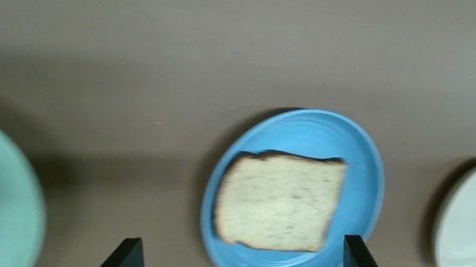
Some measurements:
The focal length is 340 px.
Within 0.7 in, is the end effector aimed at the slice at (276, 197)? no
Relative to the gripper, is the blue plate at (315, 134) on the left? no
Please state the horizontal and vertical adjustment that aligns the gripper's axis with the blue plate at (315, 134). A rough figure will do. 6 cm right, then 3 cm up
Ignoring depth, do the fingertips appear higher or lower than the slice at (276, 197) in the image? lower
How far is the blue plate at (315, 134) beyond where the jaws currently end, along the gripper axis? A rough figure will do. 19 cm
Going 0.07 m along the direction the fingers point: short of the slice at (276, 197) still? yes
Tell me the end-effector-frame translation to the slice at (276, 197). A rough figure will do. 2 cm right, then 3 cm down, then 17 cm forward
